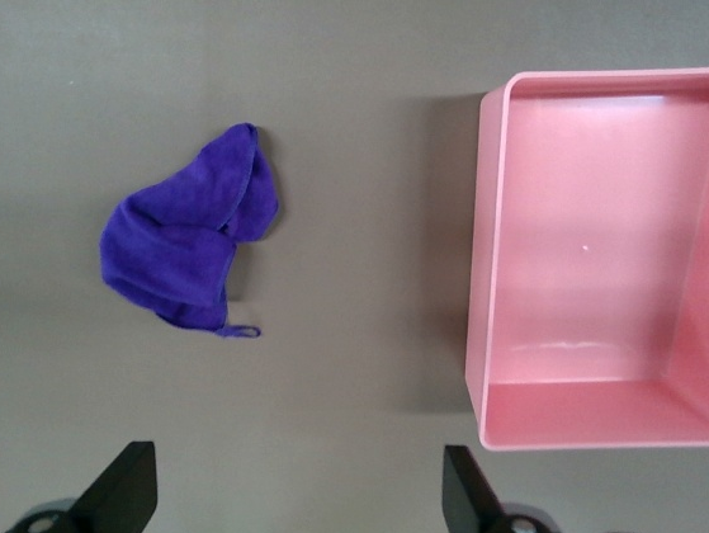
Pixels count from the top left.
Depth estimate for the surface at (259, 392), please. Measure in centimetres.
54.3 cm.

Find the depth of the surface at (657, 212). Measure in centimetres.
48.9 cm.

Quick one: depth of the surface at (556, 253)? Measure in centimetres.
49.9 cm.

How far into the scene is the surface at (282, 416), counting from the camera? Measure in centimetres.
55.3 cm.

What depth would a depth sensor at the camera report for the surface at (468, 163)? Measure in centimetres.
47.2 cm.

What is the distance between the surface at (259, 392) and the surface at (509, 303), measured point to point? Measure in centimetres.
28.7 cm.

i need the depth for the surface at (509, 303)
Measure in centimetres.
51.4 cm.

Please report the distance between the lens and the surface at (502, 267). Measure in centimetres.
50.2 cm.

